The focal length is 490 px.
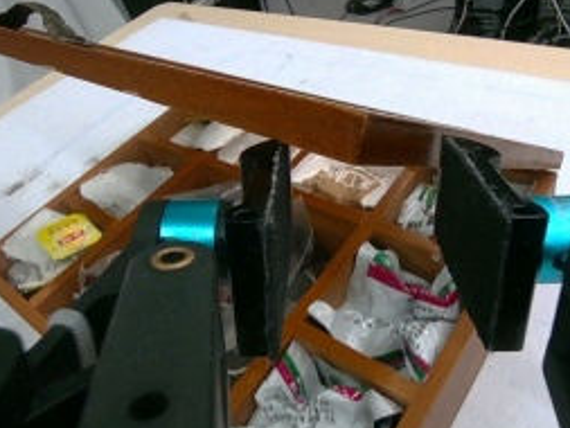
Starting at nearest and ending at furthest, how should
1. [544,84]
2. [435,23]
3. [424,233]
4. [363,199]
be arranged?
[424,233] < [363,199] < [544,84] < [435,23]

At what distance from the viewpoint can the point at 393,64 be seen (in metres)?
0.424

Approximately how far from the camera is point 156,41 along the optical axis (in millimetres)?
591

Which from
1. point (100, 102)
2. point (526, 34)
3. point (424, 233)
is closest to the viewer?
point (424, 233)

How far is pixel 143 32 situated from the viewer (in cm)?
61.9

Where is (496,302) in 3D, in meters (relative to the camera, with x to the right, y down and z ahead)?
(0.036, 0.015, 0.080)

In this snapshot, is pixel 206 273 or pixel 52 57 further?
pixel 52 57

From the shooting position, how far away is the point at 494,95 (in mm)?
359

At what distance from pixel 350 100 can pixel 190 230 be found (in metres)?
0.341

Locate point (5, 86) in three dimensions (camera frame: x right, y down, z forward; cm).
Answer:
(-88.5, -40.7, 162.2)

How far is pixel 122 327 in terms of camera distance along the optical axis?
0.199ft

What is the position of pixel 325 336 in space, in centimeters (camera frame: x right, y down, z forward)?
(1.7, 5.0, 19.9)

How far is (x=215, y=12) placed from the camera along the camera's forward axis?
650mm

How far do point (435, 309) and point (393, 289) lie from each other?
0.82 inches

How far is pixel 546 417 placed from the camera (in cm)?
20.1

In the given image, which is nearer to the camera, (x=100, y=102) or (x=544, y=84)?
(x=544, y=84)

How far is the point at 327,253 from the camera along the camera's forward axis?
26.3 centimetres

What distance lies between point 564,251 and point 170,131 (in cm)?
31.2

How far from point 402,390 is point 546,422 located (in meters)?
0.077

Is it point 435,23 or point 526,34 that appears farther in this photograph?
point 435,23

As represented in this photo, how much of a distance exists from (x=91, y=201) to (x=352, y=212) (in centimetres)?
16.9

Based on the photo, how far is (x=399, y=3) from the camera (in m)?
1.923

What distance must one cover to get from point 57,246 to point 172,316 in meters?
0.248
